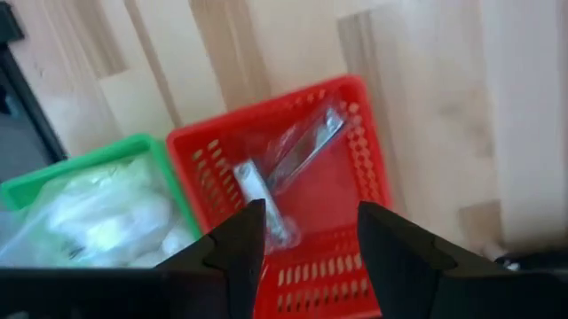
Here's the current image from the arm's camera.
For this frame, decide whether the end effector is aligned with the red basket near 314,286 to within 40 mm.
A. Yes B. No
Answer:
B. No
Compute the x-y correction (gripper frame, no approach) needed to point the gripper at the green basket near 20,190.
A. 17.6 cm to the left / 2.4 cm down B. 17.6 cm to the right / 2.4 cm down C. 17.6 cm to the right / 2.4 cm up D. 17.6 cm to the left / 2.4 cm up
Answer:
A. 17.6 cm to the left / 2.4 cm down
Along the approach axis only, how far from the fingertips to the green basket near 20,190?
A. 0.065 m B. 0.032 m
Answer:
A. 0.065 m
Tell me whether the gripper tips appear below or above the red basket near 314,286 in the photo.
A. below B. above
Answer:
B. above
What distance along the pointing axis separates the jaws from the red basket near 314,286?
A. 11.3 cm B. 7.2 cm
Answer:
B. 7.2 cm
